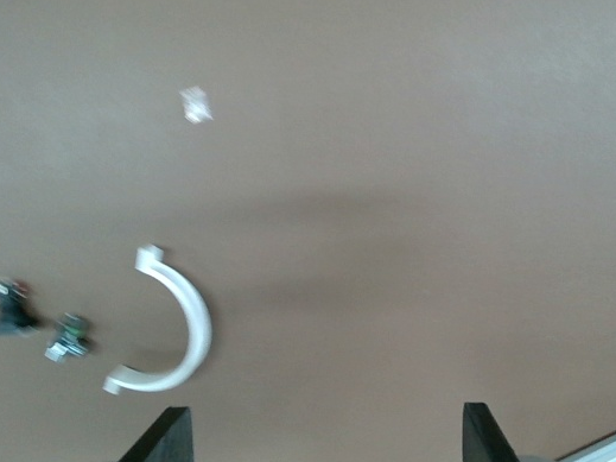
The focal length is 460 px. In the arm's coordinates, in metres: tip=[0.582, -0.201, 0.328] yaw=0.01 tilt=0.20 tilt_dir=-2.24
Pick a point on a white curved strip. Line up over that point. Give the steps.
White curved strip: at (201, 329)
Going straight down, the gripper lands at: (389, 223)
Error right in the image ~ -0.215 m
Error up in the image ~ -0.123 m
Image right, in the arm's axes = (cos(yaw), sin(yaw)) = (cos(0.01), sin(0.01)) = (1.000, 0.010)
Image up, in the arm's axes = (-sin(yaw), cos(yaw)) = (-0.010, 1.000)
Move = error right * image right + error up * image up = -0.215 * (1.000, 0.010) + (-0.123) * (-0.010, 1.000) = (-0.214, -0.125) m
Goal = tip + move = (0.582, -0.201) + (-0.214, -0.125) = (0.368, -0.326) m
Length of the move = sqrt((-0.214)**2 + (-0.125)**2) = 0.248 m
Lined up before moving (within 0.02 m)? 0.248 >= 0.02, so no
